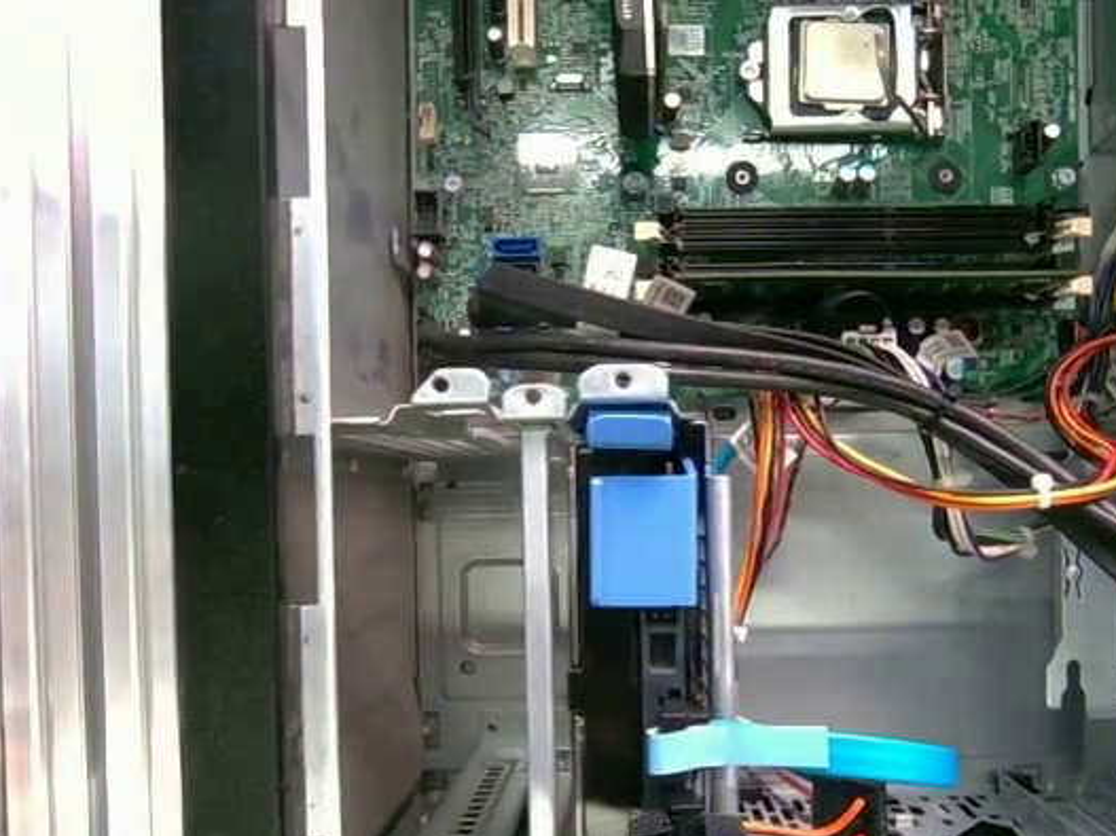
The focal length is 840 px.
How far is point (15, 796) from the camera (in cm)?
32.9
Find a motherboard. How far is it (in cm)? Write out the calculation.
Position in the image: (833, 168)
Endpoints: (414, 196), (1078, 196)
Apparent span = 1078 - 414 = 664 px
Real span ≈ 24.5 cm
Distance from the camera = focal length · real span / apparent span = 840 · 24.5 / 664 = 31.0 cm
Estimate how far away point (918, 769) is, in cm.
16.6
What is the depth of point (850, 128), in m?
0.30
